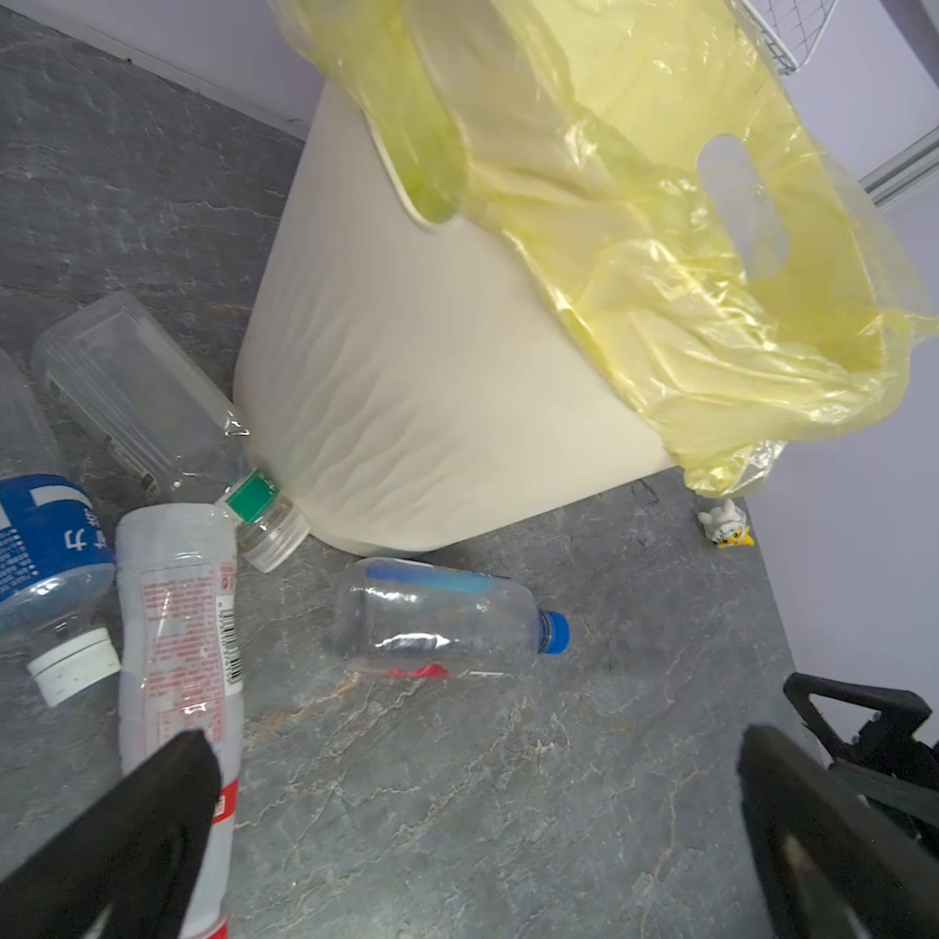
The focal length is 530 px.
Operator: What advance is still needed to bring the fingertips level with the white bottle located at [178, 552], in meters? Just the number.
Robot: 0.154
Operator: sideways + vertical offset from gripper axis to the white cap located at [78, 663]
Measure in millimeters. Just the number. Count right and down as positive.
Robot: [-172, 94]
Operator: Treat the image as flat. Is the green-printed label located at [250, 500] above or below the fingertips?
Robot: Above.
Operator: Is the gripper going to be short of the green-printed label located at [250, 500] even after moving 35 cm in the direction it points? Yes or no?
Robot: No.
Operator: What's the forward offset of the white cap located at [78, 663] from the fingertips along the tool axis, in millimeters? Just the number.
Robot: 114
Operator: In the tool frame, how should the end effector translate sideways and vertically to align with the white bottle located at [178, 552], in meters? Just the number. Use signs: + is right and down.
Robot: [-0.140, 0.066]
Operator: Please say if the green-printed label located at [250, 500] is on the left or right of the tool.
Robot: left
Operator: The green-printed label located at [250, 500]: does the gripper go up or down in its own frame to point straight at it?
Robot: down
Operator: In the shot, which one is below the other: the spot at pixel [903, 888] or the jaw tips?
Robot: The spot at pixel [903, 888].
